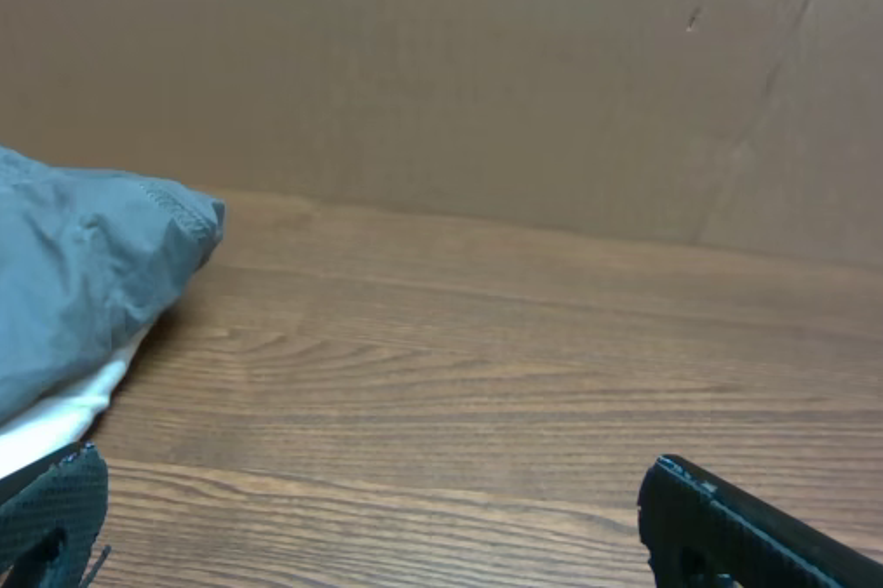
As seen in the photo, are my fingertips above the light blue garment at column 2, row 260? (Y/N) N.
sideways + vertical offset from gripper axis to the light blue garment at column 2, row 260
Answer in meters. Aligning the claw with the light blue garment at column 2, row 260 in the gripper's own frame takes 0.190 meters left and 0.045 meters down.
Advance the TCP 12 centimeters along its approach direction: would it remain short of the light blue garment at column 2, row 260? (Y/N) Y
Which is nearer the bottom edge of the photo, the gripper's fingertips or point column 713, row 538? Point column 713, row 538 is closer to the bottom edge than the gripper's fingertips.
